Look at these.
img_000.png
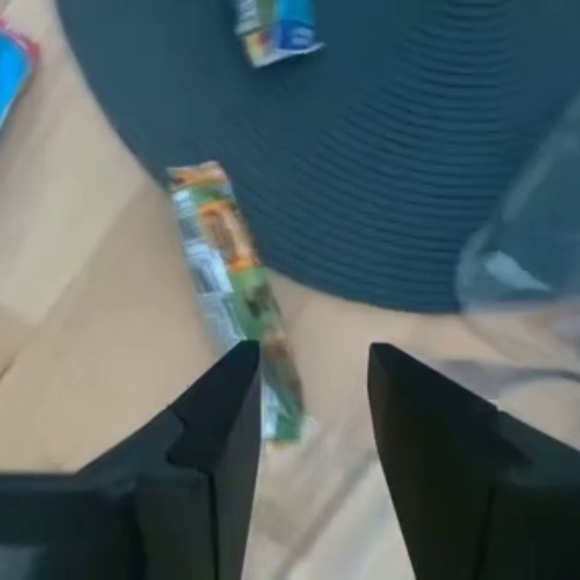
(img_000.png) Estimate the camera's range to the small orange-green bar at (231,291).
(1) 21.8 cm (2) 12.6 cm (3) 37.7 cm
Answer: 1
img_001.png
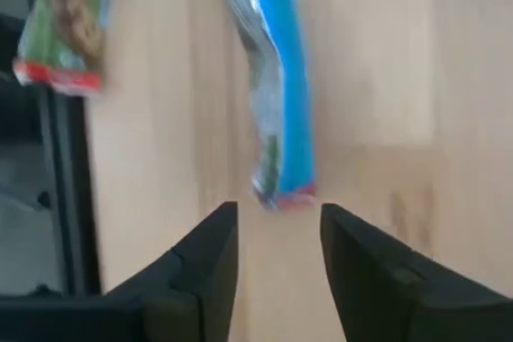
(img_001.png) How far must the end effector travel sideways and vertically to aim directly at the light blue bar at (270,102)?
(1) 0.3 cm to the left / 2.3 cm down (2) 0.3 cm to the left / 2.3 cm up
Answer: 2
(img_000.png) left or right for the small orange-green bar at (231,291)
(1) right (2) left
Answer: 2
